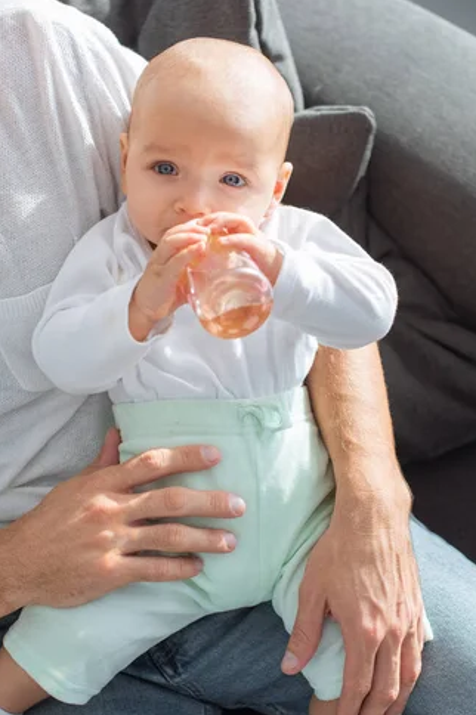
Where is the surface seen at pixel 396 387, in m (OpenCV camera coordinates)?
(0.23, 0.04, 1.59)

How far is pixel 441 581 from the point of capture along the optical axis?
1.28 m

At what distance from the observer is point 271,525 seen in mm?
1185

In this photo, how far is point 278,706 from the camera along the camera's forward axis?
1.34 meters

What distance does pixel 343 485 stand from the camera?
1.24m

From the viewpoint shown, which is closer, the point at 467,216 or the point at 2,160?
the point at 2,160

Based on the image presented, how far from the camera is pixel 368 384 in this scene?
4.41 feet

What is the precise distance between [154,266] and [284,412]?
27 cm

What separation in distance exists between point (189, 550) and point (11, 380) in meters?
0.29

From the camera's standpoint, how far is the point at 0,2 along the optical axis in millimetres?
1253

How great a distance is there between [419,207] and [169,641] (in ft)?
2.25

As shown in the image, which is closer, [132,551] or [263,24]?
[132,551]

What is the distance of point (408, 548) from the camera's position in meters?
1.25

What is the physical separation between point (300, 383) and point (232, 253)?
28 centimetres

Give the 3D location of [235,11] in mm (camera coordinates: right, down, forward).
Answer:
(-3, -447, 1427)

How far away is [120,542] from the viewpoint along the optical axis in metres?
1.18

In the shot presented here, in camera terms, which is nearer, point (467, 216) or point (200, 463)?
point (200, 463)

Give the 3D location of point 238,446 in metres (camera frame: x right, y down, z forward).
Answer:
(0.00, 0.10, 1.18)

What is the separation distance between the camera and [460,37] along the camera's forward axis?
164 centimetres

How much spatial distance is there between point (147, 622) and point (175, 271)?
41 cm

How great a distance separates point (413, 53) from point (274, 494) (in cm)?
75
